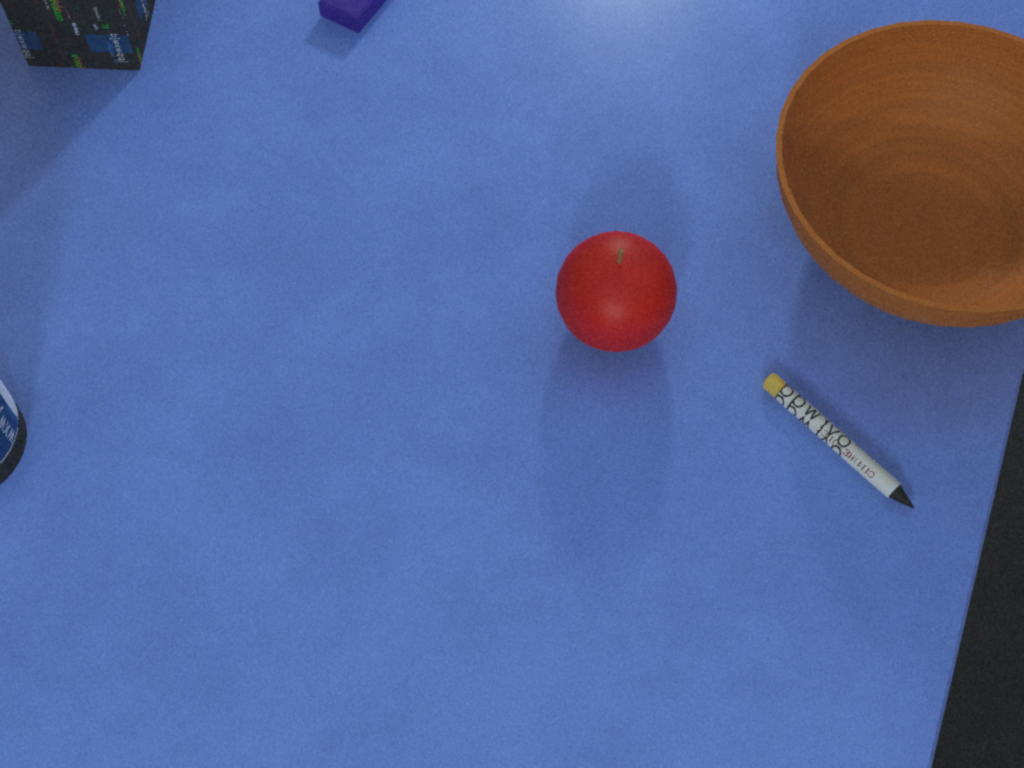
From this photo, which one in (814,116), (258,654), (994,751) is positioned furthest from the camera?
(994,751)

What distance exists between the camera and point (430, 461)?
743 mm

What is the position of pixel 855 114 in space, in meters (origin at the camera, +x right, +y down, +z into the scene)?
(0.191, -0.150, 0.813)

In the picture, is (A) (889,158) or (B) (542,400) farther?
(A) (889,158)

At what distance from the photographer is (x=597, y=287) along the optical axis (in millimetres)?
728

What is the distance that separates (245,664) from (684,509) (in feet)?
0.744

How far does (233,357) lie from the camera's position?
30.37 inches

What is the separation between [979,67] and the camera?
0.803 meters

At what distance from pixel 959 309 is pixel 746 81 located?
221 millimetres

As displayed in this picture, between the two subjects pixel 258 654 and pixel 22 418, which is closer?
pixel 258 654

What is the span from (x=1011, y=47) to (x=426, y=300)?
1.126 feet

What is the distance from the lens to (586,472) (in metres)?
0.740

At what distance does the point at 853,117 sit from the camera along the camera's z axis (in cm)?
81.3

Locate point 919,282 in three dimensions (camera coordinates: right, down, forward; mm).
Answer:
(219, -55, 787)

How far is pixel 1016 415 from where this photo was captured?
1.578 meters

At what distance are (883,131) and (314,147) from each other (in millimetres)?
322

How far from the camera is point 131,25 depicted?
84.0 cm
